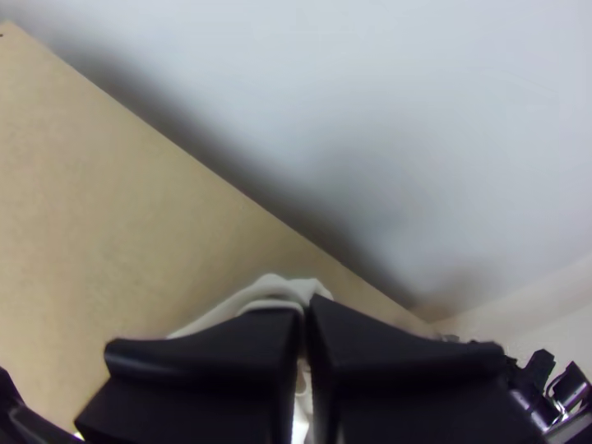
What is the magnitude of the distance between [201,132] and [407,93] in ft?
1.163

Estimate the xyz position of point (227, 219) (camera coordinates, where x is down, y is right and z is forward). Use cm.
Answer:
(-0.3, -6.8, 27.7)

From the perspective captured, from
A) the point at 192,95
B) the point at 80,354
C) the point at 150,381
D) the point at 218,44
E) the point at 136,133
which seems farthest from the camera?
the point at 192,95

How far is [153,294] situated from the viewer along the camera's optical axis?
186mm

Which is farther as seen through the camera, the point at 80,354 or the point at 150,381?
the point at 80,354

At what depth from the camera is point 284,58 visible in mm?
366

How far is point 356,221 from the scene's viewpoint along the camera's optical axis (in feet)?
2.047

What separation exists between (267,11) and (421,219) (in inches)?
20.44

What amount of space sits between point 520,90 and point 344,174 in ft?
1.221

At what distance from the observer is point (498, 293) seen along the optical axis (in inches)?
33.86

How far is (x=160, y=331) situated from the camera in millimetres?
177

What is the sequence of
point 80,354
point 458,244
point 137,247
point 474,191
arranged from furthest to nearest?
point 458,244 → point 474,191 → point 137,247 → point 80,354

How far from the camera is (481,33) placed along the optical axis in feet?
0.918

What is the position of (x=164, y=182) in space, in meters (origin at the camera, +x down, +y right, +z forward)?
(-0.035, -0.118, 0.234)

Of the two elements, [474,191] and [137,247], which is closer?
[137,247]

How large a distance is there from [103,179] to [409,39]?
1.336 ft

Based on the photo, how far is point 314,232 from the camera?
66.2cm

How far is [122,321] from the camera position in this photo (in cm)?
15.9

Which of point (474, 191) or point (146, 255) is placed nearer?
point (146, 255)

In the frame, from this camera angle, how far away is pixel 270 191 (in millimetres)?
576

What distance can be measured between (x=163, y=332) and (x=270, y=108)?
0.370 m

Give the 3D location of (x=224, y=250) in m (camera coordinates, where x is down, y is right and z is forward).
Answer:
(0.026, -0.066, 0.257)

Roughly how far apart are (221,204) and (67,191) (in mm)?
153
